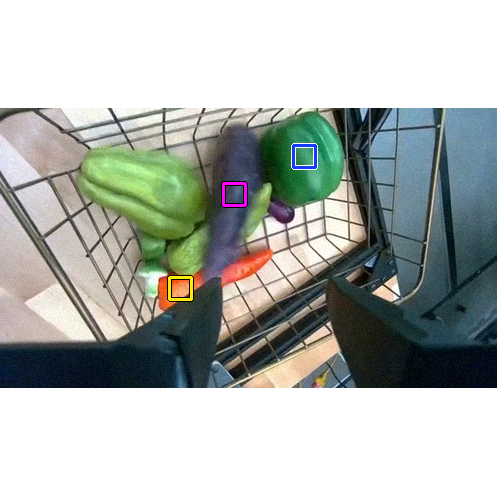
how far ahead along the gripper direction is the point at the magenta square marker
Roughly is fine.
roughly 13 centimetres
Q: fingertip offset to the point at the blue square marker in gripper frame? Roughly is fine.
right by 4 centimetres; up by 5 centimetres; forward by 14 centimetres
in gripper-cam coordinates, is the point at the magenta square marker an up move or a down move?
up
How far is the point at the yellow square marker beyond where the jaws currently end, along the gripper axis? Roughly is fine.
roughly 13 centimetres
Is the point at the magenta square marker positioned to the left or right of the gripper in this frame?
left
